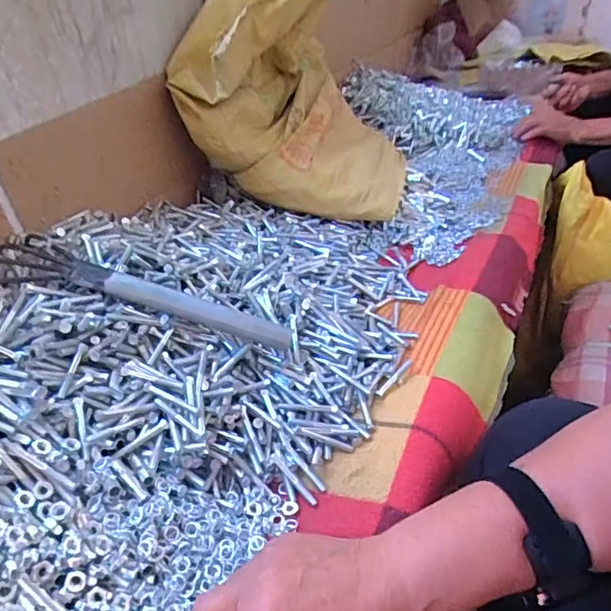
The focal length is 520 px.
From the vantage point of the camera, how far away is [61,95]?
2.094ft

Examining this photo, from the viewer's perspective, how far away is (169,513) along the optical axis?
383 mm

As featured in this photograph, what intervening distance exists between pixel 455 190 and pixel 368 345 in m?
0.517

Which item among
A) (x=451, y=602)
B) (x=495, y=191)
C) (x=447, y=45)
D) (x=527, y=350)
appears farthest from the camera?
(x=447, y=45)

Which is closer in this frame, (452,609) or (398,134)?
(452,609)

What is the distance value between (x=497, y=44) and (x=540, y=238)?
129.2 centimetres

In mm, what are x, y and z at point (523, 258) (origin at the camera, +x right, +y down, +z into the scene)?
(333, -68, 805)

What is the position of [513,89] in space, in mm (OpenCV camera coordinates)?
(582, -596, 1529)

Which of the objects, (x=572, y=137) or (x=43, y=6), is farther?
(x=572, y=137)

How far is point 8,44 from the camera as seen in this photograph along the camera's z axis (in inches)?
22.45

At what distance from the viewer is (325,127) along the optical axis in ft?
2.940

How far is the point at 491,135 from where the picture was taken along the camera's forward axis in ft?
3.936

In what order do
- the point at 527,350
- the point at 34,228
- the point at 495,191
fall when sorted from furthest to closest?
the point at 527,350 > the point at 495,191 > the point at 34,228

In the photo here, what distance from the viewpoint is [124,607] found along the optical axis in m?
0.335

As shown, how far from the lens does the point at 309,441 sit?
0.462m

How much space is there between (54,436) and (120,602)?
0.140 m

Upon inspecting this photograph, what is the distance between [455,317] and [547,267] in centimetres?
50.7

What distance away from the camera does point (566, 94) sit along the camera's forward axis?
1237 mm

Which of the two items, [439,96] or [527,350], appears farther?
[439,96]

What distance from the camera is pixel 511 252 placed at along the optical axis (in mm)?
792

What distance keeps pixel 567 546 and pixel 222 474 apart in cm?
27.9

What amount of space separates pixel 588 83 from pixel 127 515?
137.1 centimetres

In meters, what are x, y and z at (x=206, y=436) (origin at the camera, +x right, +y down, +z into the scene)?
(-0.084, 0.111, 0.426)
